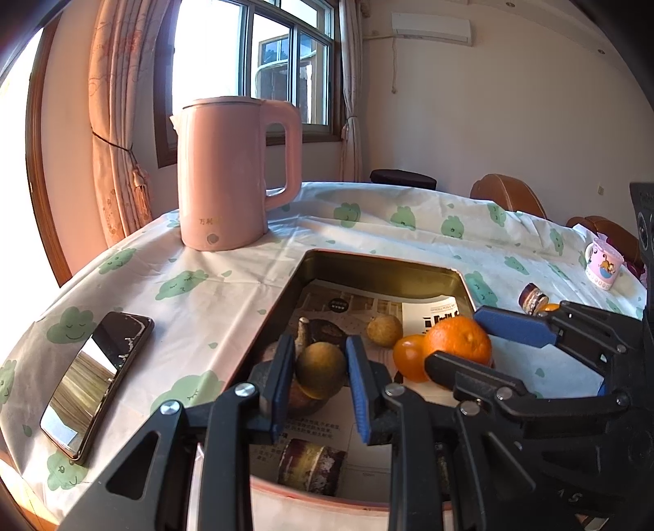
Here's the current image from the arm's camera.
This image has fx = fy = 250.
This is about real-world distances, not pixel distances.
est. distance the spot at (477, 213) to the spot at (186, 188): 19.3 inches.
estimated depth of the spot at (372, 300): 9.5 inches.
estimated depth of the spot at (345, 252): 9.2 inches.
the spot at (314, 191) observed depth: 16.6 inches.
